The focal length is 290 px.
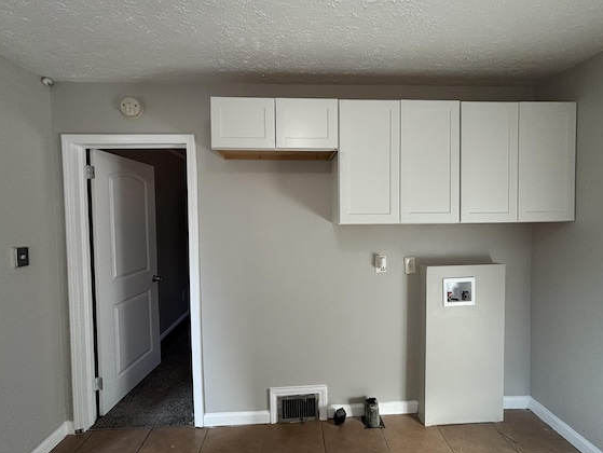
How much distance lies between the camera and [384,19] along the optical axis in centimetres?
133

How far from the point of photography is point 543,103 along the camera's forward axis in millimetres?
1774

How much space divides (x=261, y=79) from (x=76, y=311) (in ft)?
6.66

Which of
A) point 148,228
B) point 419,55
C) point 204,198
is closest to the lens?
point 419,55

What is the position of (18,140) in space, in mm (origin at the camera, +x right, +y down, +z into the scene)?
(-1668, -507, 1757)

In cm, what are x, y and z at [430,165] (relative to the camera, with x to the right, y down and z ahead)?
(79, -37, 176)

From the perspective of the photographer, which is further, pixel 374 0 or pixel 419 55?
pixel 419 55

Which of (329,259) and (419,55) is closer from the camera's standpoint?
(419,55)

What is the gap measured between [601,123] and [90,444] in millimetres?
3725

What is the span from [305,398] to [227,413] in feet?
1.86

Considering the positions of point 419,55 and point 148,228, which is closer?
point 419,55

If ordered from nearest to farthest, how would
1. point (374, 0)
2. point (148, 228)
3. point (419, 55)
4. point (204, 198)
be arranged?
1. point (374, 0)
2. point (419, 55)
3. point (204, 198)
4. point (148, 228)

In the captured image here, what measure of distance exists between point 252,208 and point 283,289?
614 millimetres

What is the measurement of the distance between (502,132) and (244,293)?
1.98 m

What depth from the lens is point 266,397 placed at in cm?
212

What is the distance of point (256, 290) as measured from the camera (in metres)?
2.09

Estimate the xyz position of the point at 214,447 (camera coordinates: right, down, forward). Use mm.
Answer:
(-562, 1426, 1918)

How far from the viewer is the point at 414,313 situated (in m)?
2.13

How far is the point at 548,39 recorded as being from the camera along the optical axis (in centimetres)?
149

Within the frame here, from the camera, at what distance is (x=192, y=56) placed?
5.46 feet

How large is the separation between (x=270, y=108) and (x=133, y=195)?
5.25 ft

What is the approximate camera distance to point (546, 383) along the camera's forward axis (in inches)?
80.5

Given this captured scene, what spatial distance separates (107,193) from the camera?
7.40 ft
